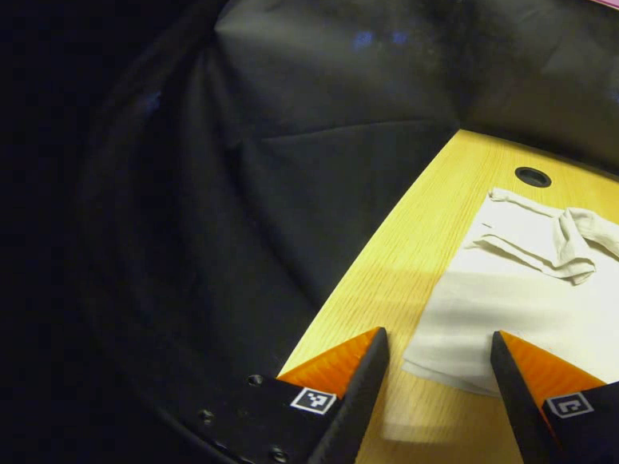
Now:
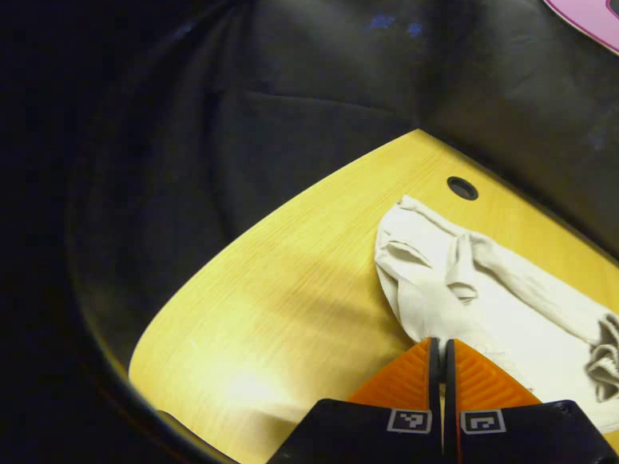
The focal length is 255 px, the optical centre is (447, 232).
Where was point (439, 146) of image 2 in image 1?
[490, 141]
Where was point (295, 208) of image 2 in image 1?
[384, 246]
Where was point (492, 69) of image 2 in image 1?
[515, 50]
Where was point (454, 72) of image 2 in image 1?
[478, 62]
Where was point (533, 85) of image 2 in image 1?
[563, 57]
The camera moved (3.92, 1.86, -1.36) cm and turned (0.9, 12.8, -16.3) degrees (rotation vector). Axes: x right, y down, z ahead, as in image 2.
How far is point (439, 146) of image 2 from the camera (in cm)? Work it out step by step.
Match in image 1: (490, 141)
Lens distortion: too large to triangulate
Depth by eye ≈ 39.5 cm
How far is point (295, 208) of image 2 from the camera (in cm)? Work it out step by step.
Match in image 1: (384, 246)
Lens distortion: too large to triangulate
Depth by eye ≈ 19.7 cm
